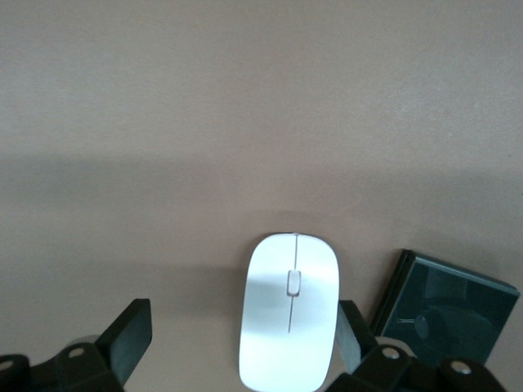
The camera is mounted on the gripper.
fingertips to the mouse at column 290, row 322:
3.7 centimeters
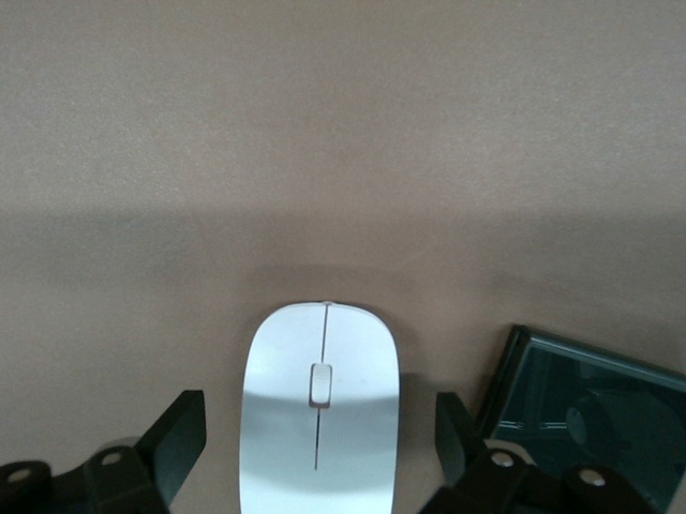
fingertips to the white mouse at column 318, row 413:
2.2 centimeters
